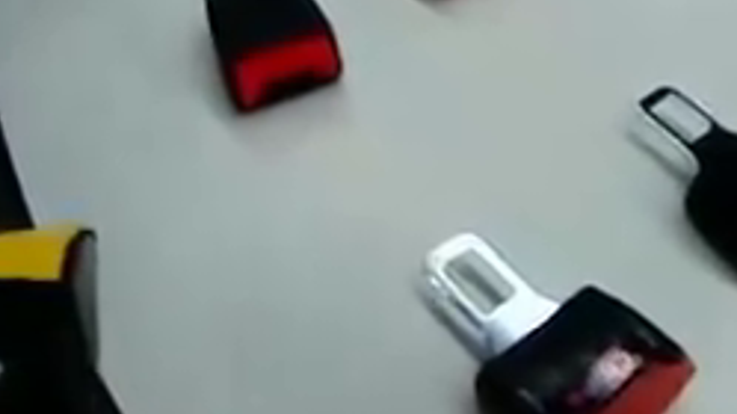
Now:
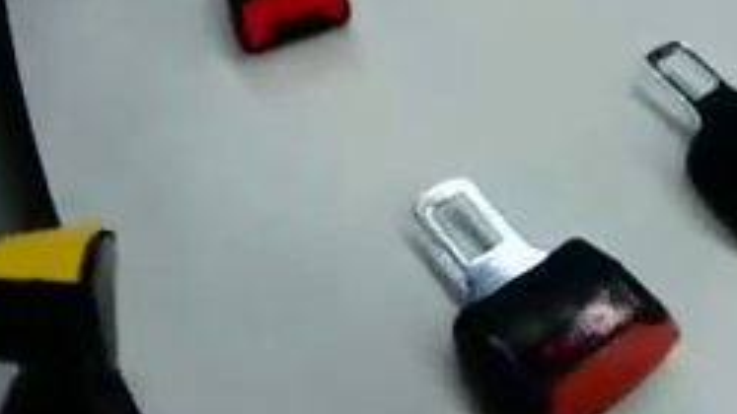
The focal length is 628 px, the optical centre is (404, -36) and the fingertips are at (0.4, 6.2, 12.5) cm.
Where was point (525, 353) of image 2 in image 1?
[550, 402]
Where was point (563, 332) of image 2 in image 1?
[584, 379]
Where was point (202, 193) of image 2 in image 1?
[205, 254]
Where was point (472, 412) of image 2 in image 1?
out of view
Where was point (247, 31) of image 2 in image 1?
[239, 89]
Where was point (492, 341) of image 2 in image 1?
[521, 394]
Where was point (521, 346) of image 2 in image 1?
[546, 396]
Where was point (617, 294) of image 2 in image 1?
[633, 337]
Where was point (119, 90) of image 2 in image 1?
[109, 146]
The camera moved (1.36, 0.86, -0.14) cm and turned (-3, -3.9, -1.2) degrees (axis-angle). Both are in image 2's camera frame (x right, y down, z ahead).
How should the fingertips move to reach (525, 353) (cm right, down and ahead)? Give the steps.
Same point in image 1: (550, 402)
Lens distortion: too large to triangulate
Estimated depth ≈ 13.2 cm
Right of the camera ≈ 3.0 cm
Down from the camera ≈ 9.6 cm
Offset = (right, down, depth) - fingertips = (3.0, 9.6, 13.2) - (0.4, 6.2, 12.5) = (2.6, 3.4, 0.7) cm
If I closed now, would that point be between the fingertips? no
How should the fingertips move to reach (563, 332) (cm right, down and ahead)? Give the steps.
Same point in image 1: (584, 379)
Lens distortion: too large to triangulate
Estimated depth ≈ 13.5 cm
Right of the camera ≈ 4.0 cm
Down from the camera ≈ 9.3 cm
Offset = (right, down, depth) - fingertips = (4.0, 9.3, 13.5) - (0.4, 6.2, 12.5) = (3.6, 3.1, 1.0) cm
If I closed now, would that point be between the fingertips? no
